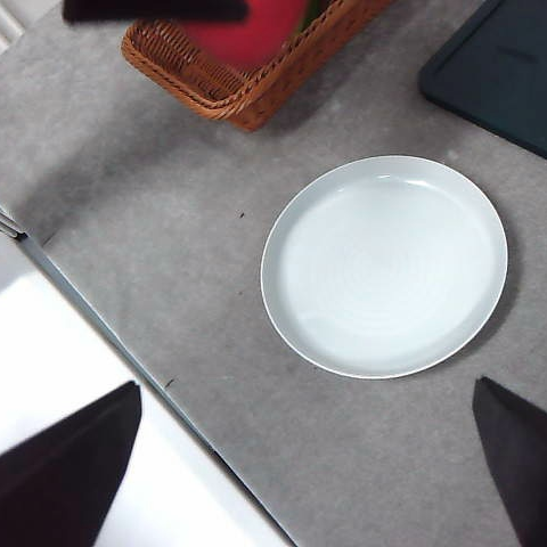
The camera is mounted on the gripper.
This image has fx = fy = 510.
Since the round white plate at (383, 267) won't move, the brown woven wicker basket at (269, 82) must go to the right in the image to meet it.
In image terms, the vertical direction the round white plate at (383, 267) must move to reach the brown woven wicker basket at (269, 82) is up.
